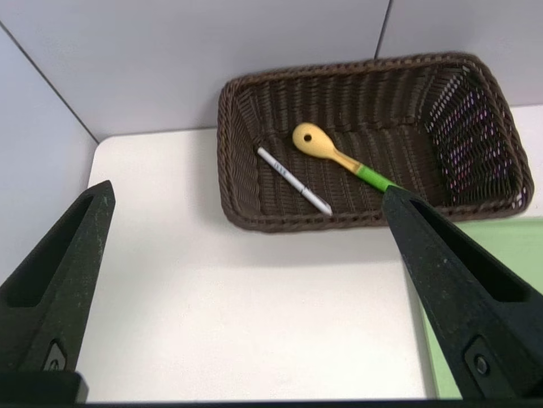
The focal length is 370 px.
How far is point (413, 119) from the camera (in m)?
0.47
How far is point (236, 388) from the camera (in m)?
0.39
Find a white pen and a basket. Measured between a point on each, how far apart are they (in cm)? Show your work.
White pen: pixel (305, 191), depth ≈ 45.7 cm
Basket: pixel (411, 112), depth ≈ 46.8 cm
Offset across the image ≈ 17.4 cm
Depth offset = 46.8 − 45.7 = 1.1 cm
Straight-line distance = √(offset across the image² + depth offset²) = √(17.4² + 1.1²) = 17.4 cm
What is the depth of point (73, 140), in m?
0.52
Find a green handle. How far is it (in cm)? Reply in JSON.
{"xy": [368, 174], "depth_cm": 45.1}
